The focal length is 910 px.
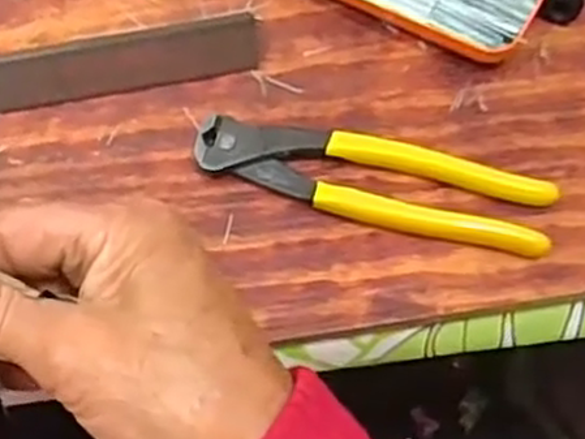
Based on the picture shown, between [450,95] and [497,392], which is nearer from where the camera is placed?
[450,95]

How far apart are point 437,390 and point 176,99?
774mm

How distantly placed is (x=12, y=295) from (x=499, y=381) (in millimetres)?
950

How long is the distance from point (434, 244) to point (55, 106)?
199mm

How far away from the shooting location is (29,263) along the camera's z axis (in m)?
0.271

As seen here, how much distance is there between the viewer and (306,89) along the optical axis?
0.468 metres

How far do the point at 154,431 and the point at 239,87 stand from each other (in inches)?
9.98

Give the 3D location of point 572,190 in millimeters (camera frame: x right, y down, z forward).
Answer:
(130, -13, 447)

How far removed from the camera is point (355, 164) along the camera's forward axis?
1.472ft

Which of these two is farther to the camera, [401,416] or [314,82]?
[401,416]

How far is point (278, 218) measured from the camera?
0.439 m

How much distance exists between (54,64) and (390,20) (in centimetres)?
17.3

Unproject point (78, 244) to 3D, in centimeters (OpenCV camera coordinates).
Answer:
(-6.4, 0.7, 26.7)

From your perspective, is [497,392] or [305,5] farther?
[497,392]

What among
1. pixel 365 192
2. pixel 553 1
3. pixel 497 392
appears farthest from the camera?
pixel 497 392

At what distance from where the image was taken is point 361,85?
471 mm

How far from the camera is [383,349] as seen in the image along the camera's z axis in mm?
443

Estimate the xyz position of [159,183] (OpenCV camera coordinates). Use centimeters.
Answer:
(-6.5, -1.8, 44.5)

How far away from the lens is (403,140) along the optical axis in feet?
1.496

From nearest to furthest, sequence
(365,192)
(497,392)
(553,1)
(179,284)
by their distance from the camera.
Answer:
(179,284) → (365,192) → (553,1) → (497,392)

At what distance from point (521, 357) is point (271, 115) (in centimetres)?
74.9

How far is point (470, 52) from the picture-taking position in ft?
1.526

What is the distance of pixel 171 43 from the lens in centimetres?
46.0
